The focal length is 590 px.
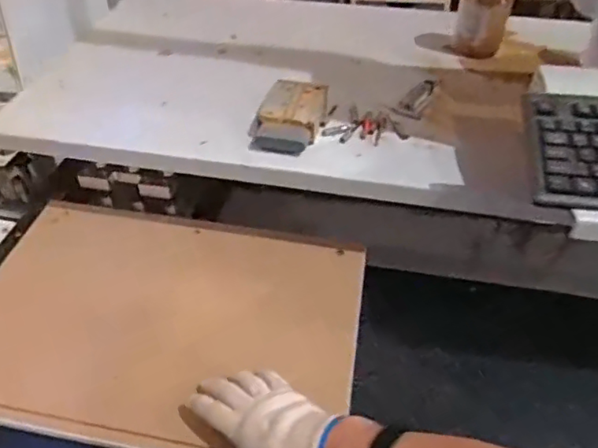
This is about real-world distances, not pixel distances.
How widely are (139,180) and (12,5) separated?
36.2 cm

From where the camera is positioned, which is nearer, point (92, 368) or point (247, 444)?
point (247, 444)

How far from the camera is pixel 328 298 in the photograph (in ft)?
2.890

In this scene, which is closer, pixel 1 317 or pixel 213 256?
pixel 1 317

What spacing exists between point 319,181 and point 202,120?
0.707ft

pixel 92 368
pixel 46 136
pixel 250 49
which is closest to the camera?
pixel 92 368

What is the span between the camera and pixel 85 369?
697mm

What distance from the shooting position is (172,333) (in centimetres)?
76.4

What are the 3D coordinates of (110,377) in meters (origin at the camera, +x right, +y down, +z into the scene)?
(-0.229, 0.186, 0.695)

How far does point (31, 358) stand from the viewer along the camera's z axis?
70.0 centimetres

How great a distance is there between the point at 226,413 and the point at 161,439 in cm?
8.5

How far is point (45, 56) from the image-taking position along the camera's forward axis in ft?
3.273

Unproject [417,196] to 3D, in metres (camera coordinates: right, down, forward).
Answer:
(0.153, -0.036, 0.778)

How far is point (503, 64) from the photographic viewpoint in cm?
100.0

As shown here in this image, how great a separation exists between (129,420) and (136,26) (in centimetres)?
76.7

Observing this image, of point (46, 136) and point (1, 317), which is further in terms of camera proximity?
point (46, 136)

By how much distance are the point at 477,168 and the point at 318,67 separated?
0.373 meters

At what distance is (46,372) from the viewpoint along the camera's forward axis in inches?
27.22

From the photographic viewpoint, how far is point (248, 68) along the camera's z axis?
102.8 cm

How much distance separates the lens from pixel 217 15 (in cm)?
113.2

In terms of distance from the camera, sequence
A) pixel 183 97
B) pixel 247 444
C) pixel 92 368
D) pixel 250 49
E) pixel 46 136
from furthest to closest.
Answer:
pixel 250 49 → pixel 183 97 → pixel 46 136 → pixel 92 368 → pixel 247 444

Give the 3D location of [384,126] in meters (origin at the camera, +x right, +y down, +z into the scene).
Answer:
(0.122, -0.142, 0.863)

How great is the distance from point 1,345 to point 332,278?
458mm
